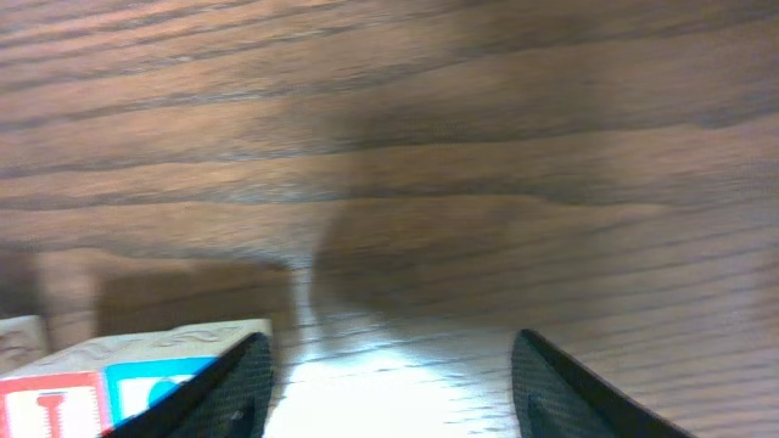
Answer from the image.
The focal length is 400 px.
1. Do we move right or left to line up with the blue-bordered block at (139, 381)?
left
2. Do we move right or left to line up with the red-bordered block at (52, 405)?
left
